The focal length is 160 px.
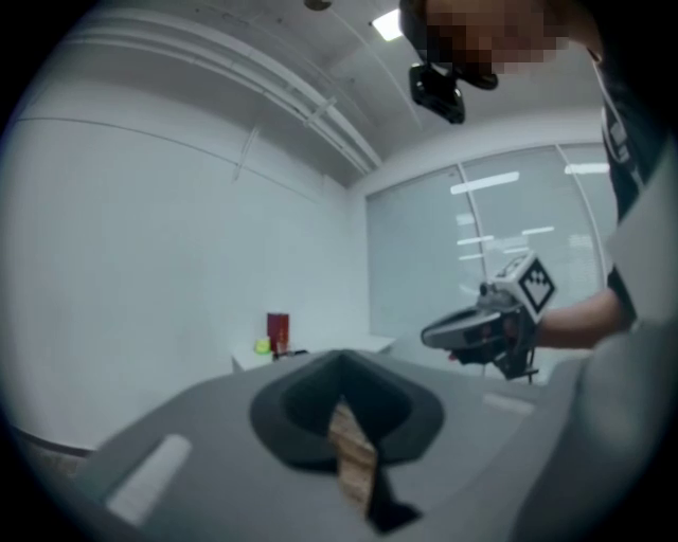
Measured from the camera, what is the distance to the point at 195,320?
73.5 centimetres

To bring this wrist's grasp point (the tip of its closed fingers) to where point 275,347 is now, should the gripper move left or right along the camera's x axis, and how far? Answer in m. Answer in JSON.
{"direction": "left", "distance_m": 0.437}

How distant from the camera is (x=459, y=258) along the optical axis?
1.133 meters

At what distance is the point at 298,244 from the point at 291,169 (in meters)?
0.799

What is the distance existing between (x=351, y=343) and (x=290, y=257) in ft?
2.887

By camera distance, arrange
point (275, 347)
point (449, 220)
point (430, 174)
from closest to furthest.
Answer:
point (275, 347), point (449, 220), point (430, 174)

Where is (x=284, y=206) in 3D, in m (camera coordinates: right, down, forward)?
(-0.485, -0.568, 1.307)

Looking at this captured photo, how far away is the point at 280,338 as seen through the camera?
0.992 m

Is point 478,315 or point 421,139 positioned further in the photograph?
point 421,139

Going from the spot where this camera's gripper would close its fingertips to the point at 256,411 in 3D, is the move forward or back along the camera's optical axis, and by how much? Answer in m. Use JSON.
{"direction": "back", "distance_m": 0.067}

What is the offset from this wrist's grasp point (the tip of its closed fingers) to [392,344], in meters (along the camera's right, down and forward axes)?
(0.494, 0.645, 1.292)

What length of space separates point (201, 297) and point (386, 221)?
1716 mm

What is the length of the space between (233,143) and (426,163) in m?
1.832

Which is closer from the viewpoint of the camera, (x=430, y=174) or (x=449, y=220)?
(x=449, y=220)

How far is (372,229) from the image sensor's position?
1.722m

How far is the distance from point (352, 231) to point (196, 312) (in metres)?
1.687

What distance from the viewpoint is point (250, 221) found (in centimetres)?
107.3

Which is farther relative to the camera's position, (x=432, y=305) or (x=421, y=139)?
(x=421, y=139)

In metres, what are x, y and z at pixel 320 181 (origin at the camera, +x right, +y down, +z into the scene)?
(-0.226, -1.061, 1.729)

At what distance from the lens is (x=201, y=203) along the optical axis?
0.807m

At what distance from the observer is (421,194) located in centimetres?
140.3

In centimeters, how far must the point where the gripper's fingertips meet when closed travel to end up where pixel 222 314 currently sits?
109.1

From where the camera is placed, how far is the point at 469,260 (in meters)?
1.075

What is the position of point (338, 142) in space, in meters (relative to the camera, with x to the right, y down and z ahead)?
(-0.013, -1.342, 1.393)

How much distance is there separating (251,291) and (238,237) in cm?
39.2

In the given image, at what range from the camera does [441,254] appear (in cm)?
123.6

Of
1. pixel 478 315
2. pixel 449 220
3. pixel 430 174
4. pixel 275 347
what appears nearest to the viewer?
pixel 478 315
